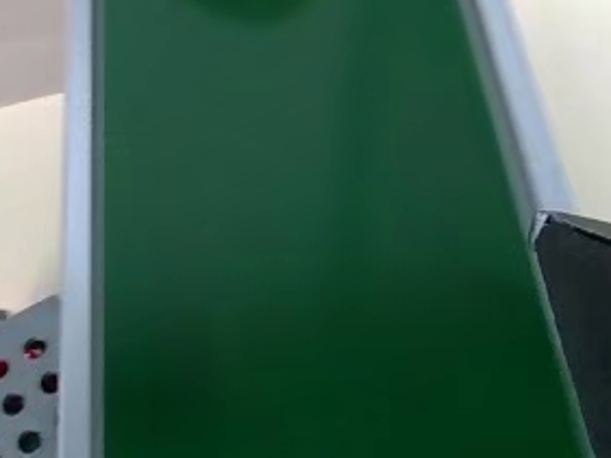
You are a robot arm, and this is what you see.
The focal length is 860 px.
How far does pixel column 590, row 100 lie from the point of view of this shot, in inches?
About 9.3 in.

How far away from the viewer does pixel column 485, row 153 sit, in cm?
About 14.4 cm.

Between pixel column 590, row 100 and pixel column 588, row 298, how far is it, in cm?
About 15.2 cm.

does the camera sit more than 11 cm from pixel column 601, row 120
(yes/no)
Yes.

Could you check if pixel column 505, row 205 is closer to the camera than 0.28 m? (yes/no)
Yes.

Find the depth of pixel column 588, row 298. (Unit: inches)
About 3.9 in.

